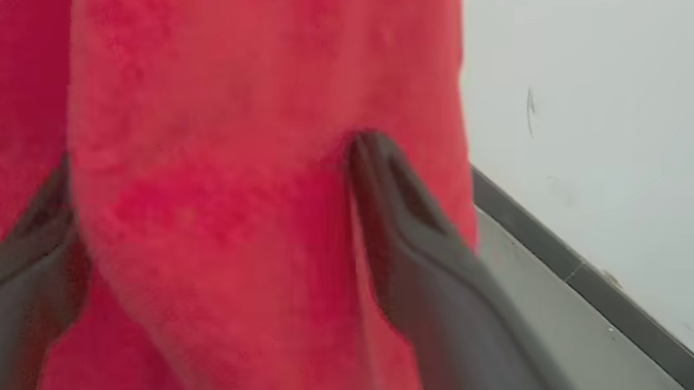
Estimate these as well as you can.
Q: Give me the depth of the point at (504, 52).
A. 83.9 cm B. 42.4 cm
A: A. 83.9 cm
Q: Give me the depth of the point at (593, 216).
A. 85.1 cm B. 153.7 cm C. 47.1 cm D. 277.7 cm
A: A. 85.1 cm
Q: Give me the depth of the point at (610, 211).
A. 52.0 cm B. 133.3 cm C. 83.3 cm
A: C. 83.3 cm
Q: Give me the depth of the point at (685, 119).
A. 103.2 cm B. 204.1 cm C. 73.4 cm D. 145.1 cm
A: C. 73.4 cm
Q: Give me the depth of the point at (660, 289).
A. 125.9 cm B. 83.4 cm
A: B. 83.4 cm
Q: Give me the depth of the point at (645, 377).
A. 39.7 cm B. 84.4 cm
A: B. 84.4 cm
